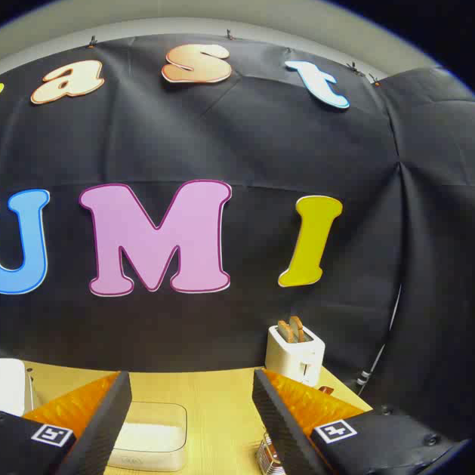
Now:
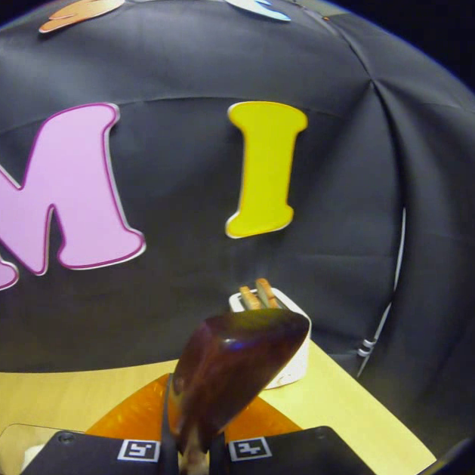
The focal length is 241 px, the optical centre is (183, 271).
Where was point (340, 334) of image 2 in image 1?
[346, 366]
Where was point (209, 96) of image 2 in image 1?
[287, 189]
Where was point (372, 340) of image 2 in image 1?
[369, 372]
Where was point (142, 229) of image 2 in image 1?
[230, 272]
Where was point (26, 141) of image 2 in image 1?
[165, 194]
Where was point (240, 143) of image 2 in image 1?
[298, 225]
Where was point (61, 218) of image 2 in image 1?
[181, 256]
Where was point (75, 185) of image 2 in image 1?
[196, 236]
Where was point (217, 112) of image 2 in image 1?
[290, 199]
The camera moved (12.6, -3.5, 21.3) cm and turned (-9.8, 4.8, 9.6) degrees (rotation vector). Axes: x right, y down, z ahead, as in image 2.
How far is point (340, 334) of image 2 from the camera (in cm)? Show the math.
In image 1: (346, 366)
Lens distortion: too large to triangulate
Depth by eye ≈ 55.2 cm
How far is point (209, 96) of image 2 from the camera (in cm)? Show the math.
In image 1: (287, 189)
Lens distortion: too large to triangulate
Depth by eye ≈ 30.3 cm
